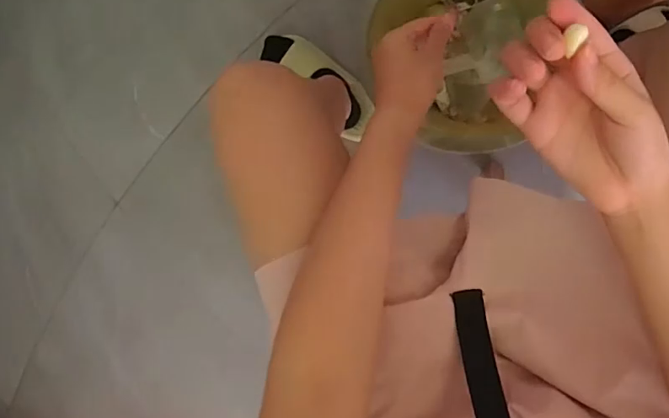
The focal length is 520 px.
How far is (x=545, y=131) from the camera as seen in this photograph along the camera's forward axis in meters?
0.265

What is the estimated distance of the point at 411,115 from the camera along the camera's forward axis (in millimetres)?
393

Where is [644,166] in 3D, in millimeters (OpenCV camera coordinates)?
(159, -29, 238)

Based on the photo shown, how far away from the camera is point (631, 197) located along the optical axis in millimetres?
250

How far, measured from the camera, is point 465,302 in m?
0.383

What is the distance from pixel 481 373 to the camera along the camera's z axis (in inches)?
13.96

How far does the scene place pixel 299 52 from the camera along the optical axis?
822 millimetres

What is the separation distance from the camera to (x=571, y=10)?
0.207 m

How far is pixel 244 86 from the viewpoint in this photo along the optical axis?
15.66 inches

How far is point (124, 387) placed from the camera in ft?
3.489
